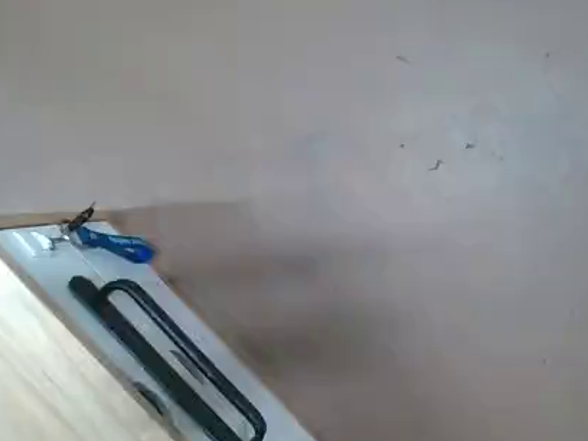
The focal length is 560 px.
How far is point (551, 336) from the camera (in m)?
0.542
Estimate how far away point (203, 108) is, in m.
0.530
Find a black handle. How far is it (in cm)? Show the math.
Position in the image: (94, 297)
Edges: (160, 384), (198, 348)
Size in pixels = √((198 - 160)² + (384 - 348)²) = 52 px
Actual size ≈ 3.8 cm
Depth = focal length · actual size / size in pixels = 560 · 3.8 / 52 = 40.9 cm
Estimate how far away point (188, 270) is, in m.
0.561
